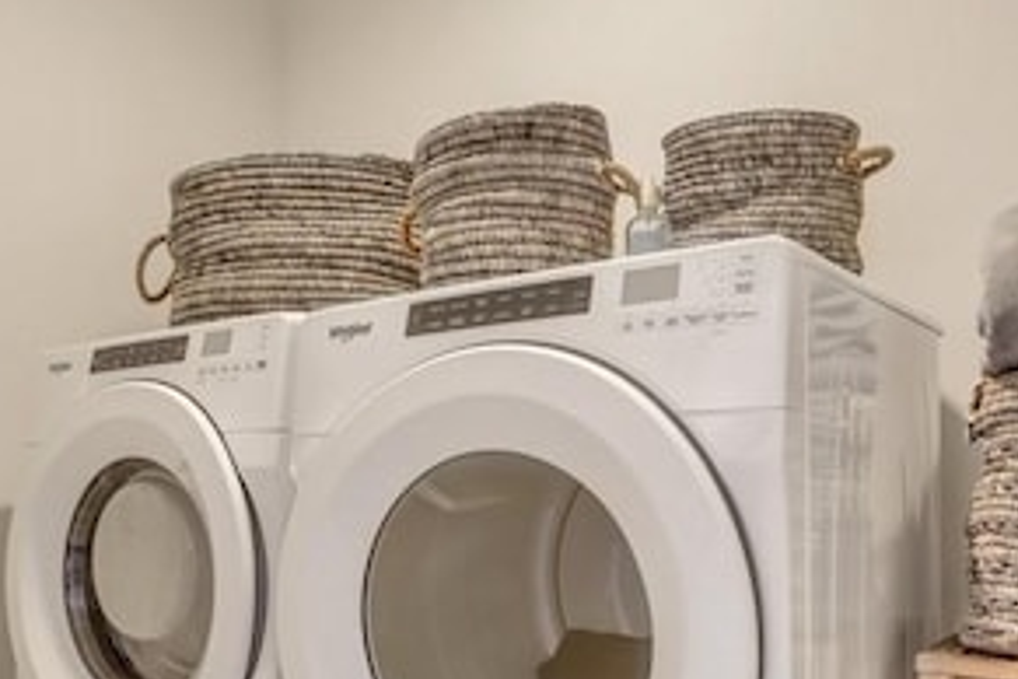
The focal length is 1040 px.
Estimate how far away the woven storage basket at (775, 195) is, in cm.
133.1
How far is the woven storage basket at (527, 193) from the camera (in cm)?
130.2
